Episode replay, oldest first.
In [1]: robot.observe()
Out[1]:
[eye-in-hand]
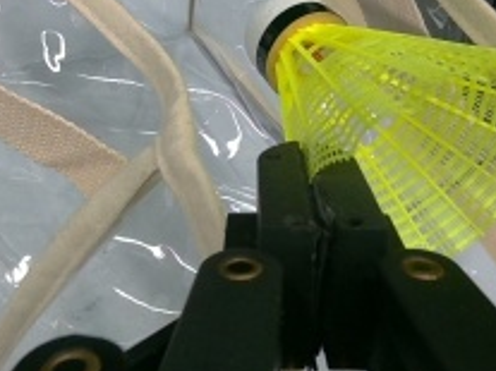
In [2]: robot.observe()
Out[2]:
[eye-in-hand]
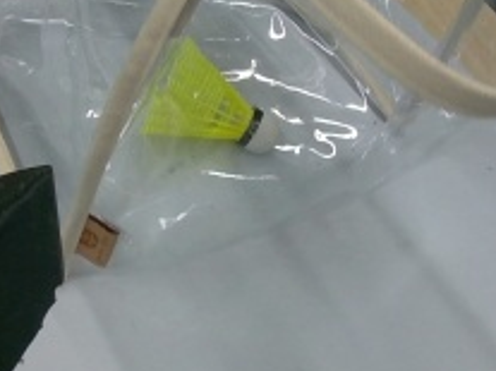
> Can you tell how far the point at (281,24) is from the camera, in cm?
39.2 centimeters.
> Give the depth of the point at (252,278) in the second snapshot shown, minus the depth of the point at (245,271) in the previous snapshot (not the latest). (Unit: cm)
22.3 centimeters.
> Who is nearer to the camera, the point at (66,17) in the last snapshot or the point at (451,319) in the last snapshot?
The point at (451,319) in the last snapshot.
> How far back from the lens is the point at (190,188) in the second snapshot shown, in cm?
32.0 centimeters.
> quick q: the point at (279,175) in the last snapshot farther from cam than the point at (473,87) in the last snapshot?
Yep.
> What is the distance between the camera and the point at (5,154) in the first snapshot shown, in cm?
30.1 centimeters.
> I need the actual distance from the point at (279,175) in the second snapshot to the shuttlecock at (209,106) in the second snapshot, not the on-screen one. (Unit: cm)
6.2 centimeters.
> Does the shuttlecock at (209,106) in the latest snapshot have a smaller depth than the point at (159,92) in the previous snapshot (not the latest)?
Nope.
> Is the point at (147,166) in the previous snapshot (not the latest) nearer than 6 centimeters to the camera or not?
Nope.
